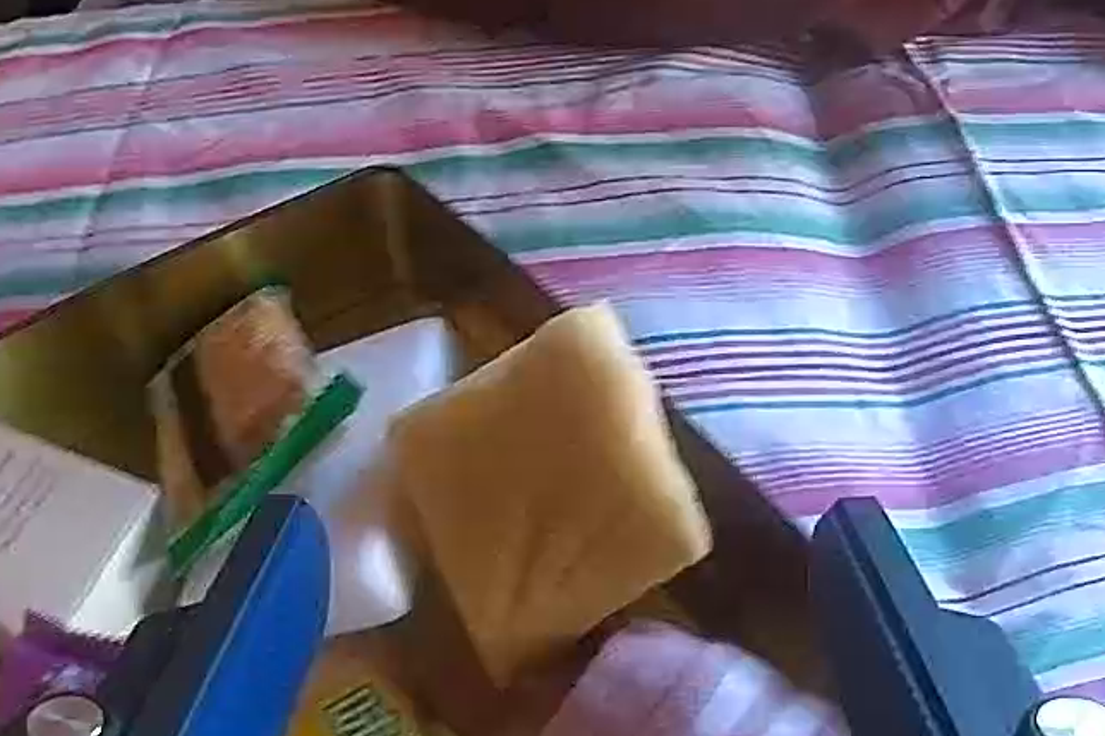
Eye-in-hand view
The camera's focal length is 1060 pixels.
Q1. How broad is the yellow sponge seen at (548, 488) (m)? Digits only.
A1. 0.058

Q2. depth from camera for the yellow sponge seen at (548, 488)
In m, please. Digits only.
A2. 0.218

